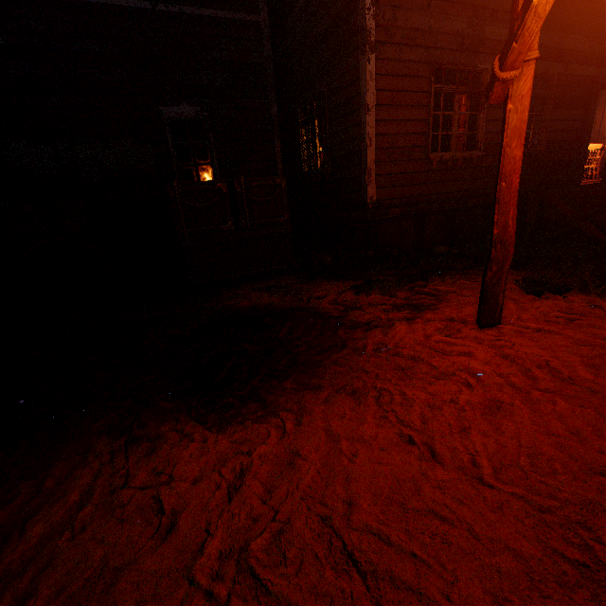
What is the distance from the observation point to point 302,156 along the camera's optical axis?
742 cm

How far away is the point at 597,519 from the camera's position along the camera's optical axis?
1.32 metres

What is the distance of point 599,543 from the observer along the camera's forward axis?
4.04 ft

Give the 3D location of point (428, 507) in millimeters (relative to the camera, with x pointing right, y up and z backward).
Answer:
(590, -965, -1426)

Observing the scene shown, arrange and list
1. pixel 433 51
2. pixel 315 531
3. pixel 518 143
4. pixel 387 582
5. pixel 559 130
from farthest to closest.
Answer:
pixel 559 130, pixel 433 51, pixel 518 143, pixel 315 531, pixel 387 582

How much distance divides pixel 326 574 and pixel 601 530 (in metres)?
1.17

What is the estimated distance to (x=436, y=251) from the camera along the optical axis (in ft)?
19.9

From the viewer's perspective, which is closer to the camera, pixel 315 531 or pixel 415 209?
pixel 315 531

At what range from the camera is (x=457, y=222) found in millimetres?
6598

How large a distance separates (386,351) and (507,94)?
7.62 feet

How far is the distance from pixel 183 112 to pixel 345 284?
16.8 feet

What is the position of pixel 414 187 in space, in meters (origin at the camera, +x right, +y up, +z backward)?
(2.12, 2.21, -5.76)

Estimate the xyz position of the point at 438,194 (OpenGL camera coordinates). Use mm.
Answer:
(2712, 2164, -6047)

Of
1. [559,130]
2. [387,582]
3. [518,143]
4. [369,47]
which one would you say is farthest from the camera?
[559,130]

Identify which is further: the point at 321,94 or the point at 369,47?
the point at 321,94

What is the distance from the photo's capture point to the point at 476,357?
258 centimetres

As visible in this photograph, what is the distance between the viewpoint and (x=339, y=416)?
205cm

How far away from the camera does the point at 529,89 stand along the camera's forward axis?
2367 millimetres

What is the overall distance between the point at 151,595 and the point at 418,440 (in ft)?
4.78

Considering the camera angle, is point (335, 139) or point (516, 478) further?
point (335, 139)

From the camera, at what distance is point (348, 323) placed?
3443mm

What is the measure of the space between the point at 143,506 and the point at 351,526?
41.6 inches

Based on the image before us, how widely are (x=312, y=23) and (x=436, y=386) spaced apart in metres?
7.06
